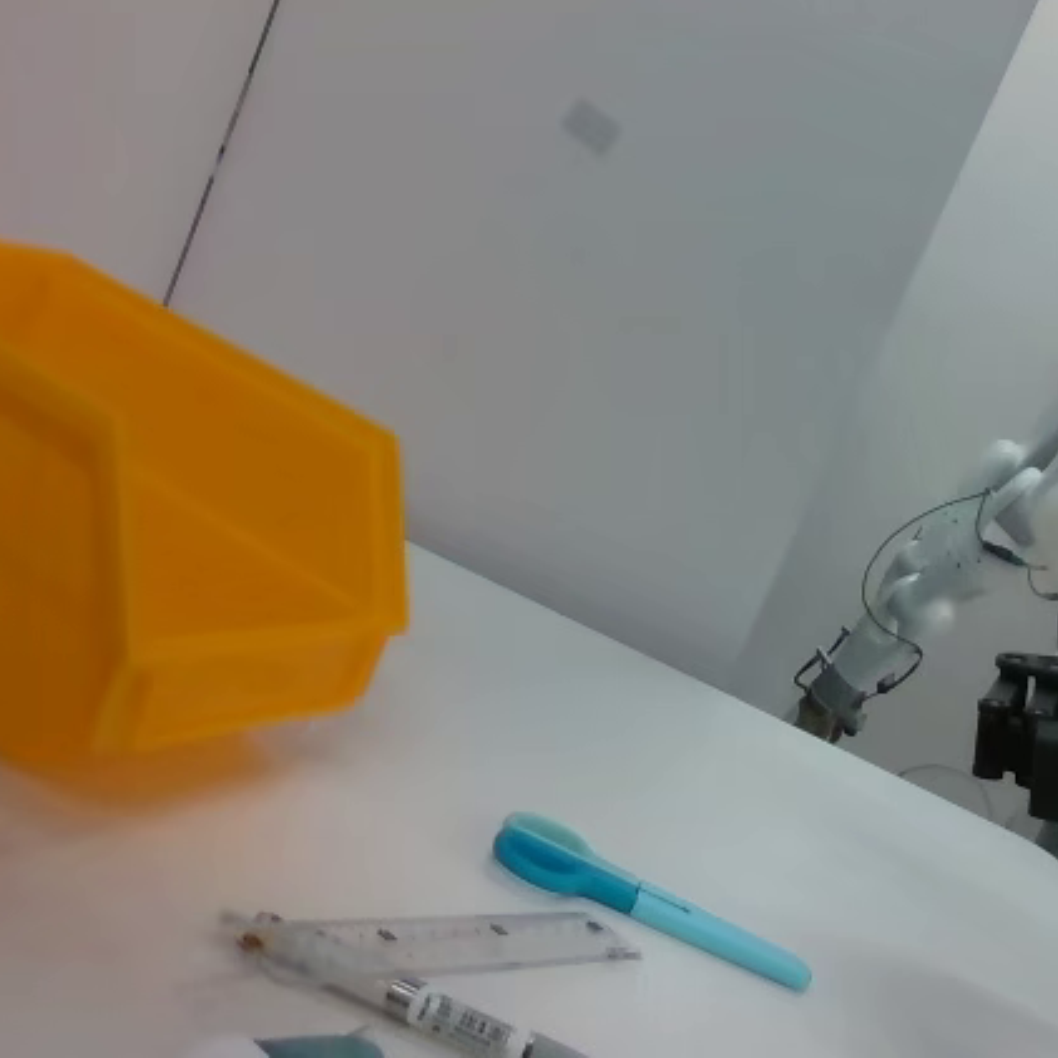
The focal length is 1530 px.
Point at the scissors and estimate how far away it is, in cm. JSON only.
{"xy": [639, 893], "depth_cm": 55.5}
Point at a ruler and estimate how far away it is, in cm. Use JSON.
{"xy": [446, 938], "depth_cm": 47.2}
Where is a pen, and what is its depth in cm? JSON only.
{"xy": [436, 1014], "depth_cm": 43.0}
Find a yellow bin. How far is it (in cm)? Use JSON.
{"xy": [131, 554], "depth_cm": 45.0}
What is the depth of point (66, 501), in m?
0.460
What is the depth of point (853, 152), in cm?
86.1
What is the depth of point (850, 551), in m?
2.505
